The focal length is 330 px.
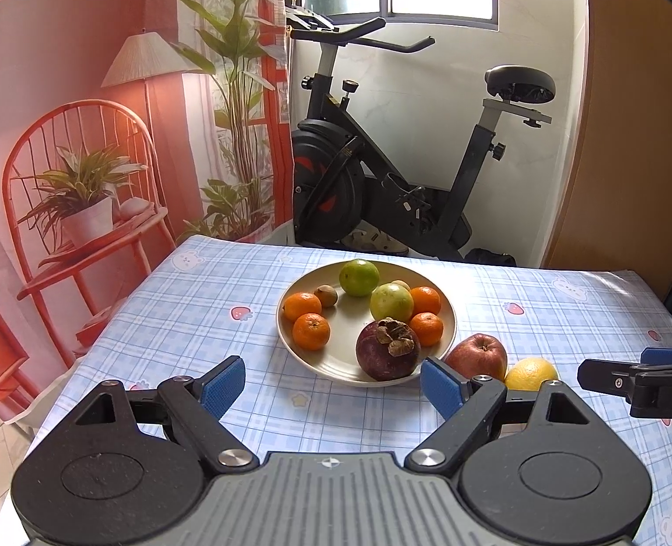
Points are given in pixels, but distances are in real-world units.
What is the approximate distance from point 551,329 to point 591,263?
304 mm

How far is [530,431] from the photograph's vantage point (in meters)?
0.060

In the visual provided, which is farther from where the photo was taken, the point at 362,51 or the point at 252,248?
the point at 362,51

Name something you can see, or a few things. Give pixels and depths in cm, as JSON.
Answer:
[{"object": "exercise bike", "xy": [382, 162], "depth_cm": 103.6}, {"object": "dark purple mangosteen", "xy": [387, 349], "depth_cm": 26.7}, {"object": "yellow lemon", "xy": [531, 375], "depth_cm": 23.6}, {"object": "red apple", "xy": [479, 356], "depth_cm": 25.3}, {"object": "cream plate", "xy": [347, 324], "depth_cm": 35.9}]

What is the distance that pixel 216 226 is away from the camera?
944mm

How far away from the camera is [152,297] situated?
0.407 meters

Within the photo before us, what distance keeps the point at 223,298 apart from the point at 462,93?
1115 millimetres

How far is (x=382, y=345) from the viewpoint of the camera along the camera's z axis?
10.68 inches

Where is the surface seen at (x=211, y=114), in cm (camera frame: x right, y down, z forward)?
(-34.4, -44.4, 78.7)

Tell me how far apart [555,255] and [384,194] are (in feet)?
2.209

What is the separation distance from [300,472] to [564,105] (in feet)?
4.121

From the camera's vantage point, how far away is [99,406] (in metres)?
0.072

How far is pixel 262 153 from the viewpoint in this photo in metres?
0.991

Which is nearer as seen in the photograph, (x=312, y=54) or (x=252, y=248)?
(x=252, y=248)

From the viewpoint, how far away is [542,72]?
55.8cm

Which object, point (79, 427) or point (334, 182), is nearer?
point (79, 427)

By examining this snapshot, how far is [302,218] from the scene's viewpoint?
1.314m

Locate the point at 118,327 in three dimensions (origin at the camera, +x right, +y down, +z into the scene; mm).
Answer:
(-285, 70, 355)
